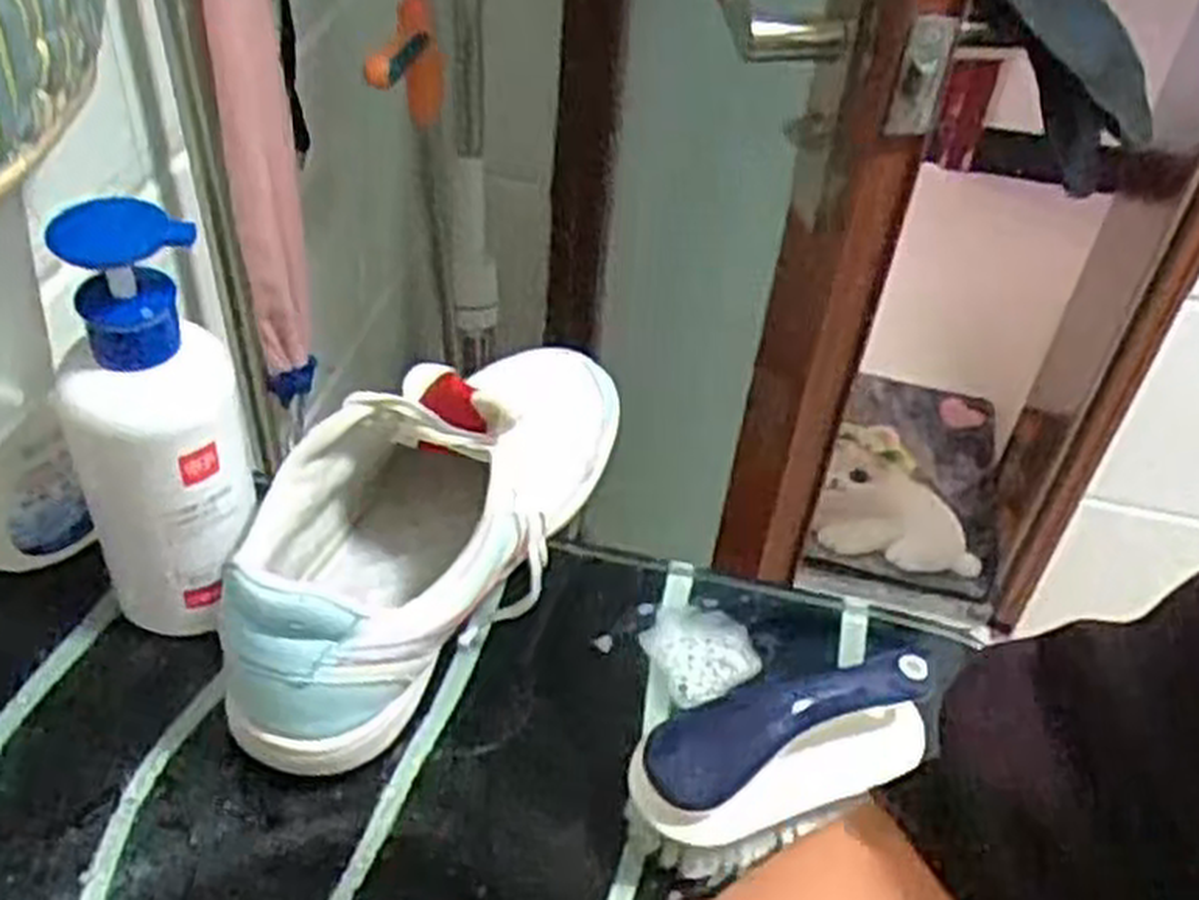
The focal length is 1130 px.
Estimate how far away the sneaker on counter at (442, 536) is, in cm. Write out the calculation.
Opposite edges: (231, 736), (604, 369)
Real span: about 25.0 cm
Apparent span = sqrt((604 - 231)^2 + (736 - 369)^2) = 523 px
Depth = focal length * real span / apparent span = 1130 * 25.0 / 523 = 54.0 cm
